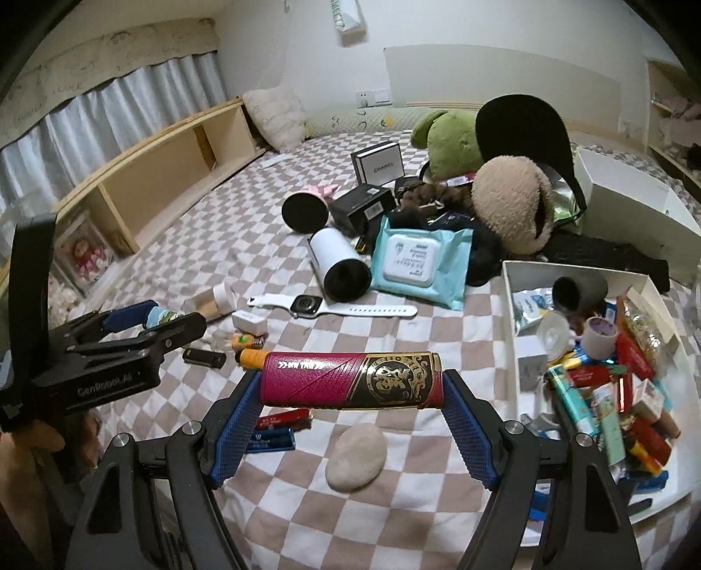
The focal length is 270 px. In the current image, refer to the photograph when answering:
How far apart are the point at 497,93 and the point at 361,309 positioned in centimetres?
120.7

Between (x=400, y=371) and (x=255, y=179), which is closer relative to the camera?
(x=400, y=371)

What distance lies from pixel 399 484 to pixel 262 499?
0.132 m

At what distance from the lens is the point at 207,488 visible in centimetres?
5.1

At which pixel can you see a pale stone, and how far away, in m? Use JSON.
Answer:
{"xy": [356, 456], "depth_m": 0.209}

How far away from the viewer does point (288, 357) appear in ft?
0.376

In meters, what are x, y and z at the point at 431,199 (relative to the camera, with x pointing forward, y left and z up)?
(0.448, -0.141, 0.184)

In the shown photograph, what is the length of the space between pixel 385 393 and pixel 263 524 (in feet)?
0.681

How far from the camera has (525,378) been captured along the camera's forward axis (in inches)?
8.70

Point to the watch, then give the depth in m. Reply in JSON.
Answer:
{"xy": [306, 304], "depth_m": 0.379}

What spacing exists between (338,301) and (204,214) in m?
0.597

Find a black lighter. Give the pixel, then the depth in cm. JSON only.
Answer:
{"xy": [203, 358], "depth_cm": 33.6}

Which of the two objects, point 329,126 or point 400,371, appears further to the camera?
point 329,126

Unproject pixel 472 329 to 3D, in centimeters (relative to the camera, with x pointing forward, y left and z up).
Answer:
(30.0, -14.2, -3.3)

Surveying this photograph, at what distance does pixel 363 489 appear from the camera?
0.200 m

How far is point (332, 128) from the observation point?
41.06 inches

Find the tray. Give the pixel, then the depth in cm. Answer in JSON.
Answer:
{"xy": [510, 307], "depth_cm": 25.2}

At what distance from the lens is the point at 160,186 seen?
81.4 centimetres

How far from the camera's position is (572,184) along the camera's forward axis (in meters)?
0.322

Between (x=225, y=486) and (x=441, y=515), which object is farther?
(x=225, y=486)

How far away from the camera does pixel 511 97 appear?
282 mm

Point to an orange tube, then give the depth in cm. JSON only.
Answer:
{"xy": [252, 358], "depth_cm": 31.6}
